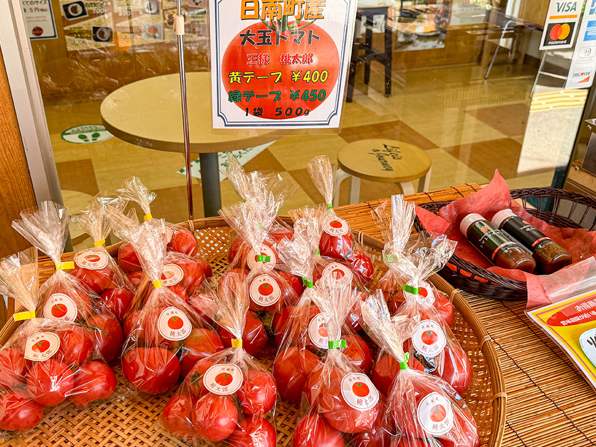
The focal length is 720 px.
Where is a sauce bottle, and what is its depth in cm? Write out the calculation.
Position in the image: (533, 242)
Opposite edges: (497, 212), (563, 266)
Span in pixels = sqrt((563 - 497)^2 + (266 - 212)^2) = 85 px
Physical span: about 13.7 cm
Distance = focal length * physical span / span in pixels = 720 * 13.7 / 85 = 116.0 cm
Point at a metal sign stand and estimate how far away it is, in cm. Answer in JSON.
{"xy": [179, 31], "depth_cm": 105.6}
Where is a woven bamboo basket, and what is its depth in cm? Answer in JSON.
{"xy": [549, 214], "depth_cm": 128.2}
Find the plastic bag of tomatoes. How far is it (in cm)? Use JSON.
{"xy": [418, 417], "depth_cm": 84.4}
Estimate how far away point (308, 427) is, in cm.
85.8
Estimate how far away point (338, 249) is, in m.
1.09
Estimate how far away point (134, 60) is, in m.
1.74
